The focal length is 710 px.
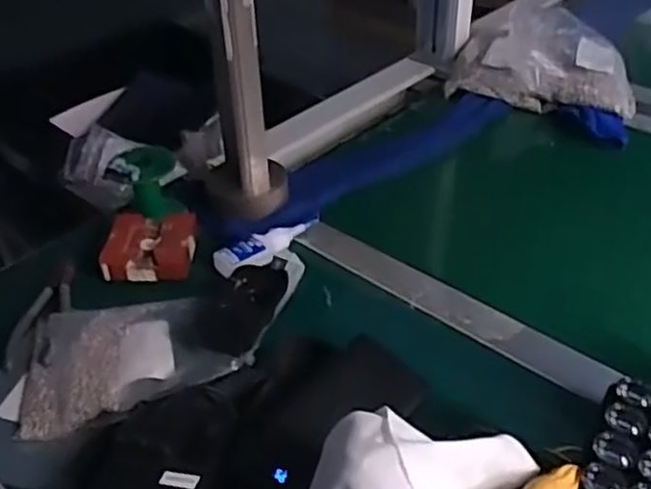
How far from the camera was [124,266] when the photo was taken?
0.661 meters

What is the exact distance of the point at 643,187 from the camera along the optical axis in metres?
0.905

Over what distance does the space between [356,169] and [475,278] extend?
0.441 metres

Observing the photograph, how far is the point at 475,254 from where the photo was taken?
1.175 metres

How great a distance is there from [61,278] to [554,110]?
0.620 metres

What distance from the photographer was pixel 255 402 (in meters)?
0.533

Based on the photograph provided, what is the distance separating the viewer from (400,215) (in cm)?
114.3

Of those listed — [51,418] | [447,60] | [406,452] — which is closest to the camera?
[406,452]

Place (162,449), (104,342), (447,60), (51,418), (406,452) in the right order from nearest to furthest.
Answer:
1. (406,452)
2. (162,449)
3. (51,418)
4. (104,342)
5. (447,60)

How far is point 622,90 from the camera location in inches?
35.24

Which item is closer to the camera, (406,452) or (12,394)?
(406,452)

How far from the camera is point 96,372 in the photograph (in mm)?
575

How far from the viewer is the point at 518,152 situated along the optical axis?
998 millimetres

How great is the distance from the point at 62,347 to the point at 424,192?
2.269ft

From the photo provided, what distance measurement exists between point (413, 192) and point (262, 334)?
23.20 inches

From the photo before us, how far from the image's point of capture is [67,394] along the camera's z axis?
0.557m

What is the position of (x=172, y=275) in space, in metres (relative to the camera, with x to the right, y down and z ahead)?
(-0.143, 0.029, 0.668)

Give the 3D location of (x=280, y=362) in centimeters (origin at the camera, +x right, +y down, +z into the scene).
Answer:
(-3.6, 9.5, 57.5)

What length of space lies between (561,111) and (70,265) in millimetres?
605

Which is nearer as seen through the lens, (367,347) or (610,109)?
(367,347)

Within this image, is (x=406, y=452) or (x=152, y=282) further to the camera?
(x=152, y=282)

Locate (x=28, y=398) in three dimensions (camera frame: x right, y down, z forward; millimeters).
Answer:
(-236, 123, 568)

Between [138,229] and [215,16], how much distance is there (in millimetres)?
216
